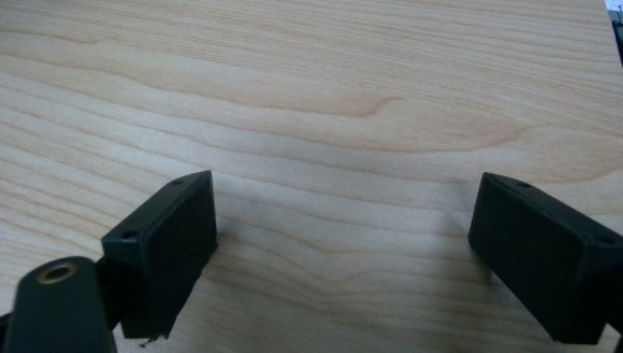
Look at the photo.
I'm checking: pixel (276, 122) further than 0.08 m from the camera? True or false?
true
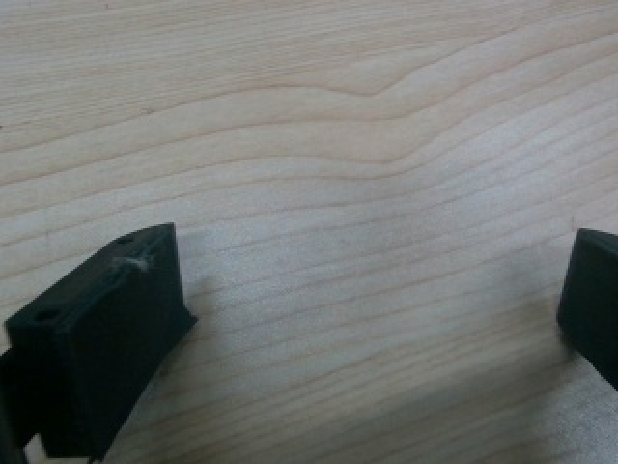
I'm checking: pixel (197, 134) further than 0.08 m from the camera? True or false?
true
